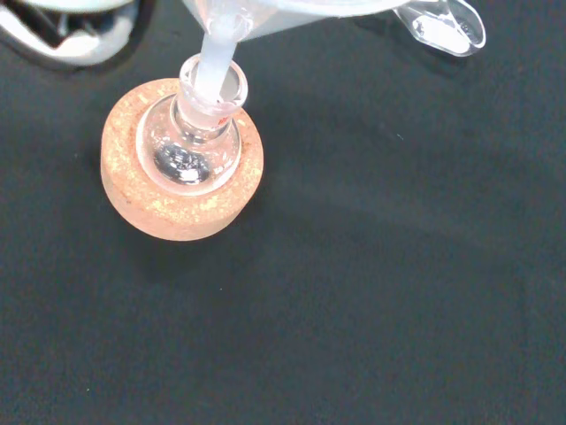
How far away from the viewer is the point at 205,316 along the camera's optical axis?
271 millimetres

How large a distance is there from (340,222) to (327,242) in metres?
0.015

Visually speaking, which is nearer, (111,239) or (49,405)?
(49,405)

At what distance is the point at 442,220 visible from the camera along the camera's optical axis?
341 mm

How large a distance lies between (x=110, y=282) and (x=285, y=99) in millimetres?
149

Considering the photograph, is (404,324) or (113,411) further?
(404,324)

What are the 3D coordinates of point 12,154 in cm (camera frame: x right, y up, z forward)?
(-13.2, 2.9, 26.4)

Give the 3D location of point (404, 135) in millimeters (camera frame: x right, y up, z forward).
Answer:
(77, 51, 352)

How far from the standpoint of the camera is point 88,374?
24.6cm

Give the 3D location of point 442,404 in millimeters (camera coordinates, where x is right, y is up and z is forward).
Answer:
(87, -106, 301)

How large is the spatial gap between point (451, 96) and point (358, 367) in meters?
0.199

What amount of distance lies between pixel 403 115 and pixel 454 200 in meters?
0.064

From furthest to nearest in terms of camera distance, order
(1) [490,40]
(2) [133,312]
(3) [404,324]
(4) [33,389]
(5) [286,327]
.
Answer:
(1) [490,40]
(3) [404,324]
(5) [286,327]
(2) [133,312]
(4) [33,389]

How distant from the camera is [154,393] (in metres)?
0.252

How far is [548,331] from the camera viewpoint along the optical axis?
1.122 ft

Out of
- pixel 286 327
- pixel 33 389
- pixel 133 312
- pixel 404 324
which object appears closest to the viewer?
pixel 33 389

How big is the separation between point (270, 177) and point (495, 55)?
0.214 metres

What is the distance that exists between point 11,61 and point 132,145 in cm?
8.5

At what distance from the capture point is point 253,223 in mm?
296

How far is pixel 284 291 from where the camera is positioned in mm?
290

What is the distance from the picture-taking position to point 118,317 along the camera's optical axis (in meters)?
0.257

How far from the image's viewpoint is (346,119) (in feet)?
1.114

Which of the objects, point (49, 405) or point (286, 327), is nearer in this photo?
point (49, 405)
